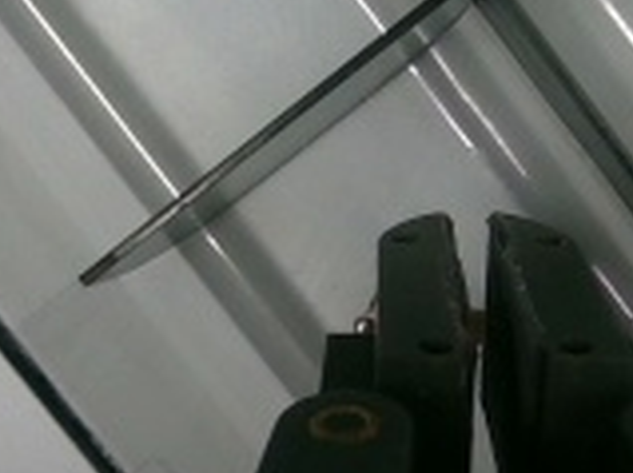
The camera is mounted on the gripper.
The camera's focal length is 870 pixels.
| the surface at (49,391) vs the surface at (631,447) farther | The surface at (49,391). |
| depth at the surface at (252,133) | 12 cm. |
| the surface at (599,292) depth | 8 cm. |
| the surface at (101,13) depth value | 12 cm. |
| sensor-to-surface at (308,387) distance | 13 cm. |
| range to the surface at (376,33) | 12 cm. |
